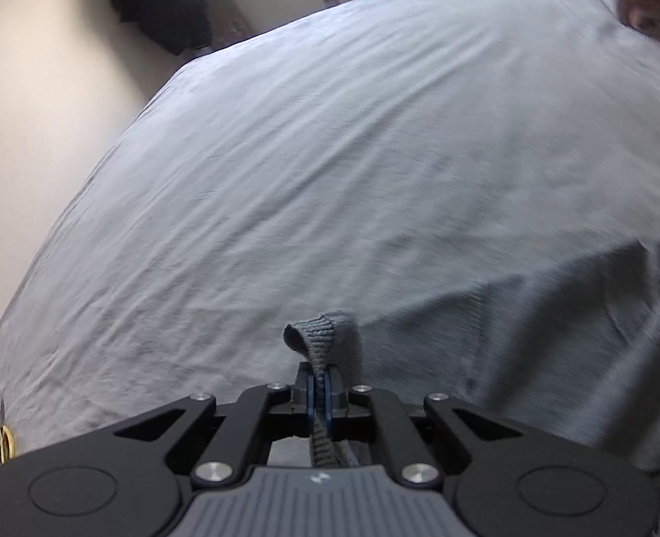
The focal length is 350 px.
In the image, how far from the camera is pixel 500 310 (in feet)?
0.62

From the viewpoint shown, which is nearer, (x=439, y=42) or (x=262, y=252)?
(x=262, y=252)

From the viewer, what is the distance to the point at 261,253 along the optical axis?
1.024 feet

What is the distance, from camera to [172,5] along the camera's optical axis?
1.42 metres

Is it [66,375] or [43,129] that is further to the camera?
[43,129]

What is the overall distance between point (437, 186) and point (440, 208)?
2.6 cm

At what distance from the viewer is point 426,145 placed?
304mm

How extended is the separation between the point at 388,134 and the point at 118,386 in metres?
0.38

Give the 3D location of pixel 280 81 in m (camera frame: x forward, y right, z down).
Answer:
(0.568, -0.086, -0.340)

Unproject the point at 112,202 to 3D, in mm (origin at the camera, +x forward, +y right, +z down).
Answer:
(622, -451, -146)

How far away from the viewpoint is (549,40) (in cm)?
34.0

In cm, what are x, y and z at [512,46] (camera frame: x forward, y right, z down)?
(36.1, 25.2, -30.9)

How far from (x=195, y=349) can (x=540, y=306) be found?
0.26 m

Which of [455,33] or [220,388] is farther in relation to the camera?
[455,33]

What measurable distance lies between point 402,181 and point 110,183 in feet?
2.47

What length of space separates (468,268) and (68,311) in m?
0.57

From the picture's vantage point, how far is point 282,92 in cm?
53.2

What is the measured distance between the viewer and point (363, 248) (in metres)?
0.26

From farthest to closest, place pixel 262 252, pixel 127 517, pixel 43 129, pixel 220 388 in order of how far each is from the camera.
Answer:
1. pixel 43 129
2. pixel 262 252
3. pixel 220 388
4. pixel 127 517

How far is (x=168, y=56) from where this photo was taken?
1698 millimetres

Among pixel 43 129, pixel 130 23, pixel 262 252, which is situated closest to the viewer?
pixel 262 252

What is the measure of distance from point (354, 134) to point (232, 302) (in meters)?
0.22

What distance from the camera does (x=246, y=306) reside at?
282 millimetres
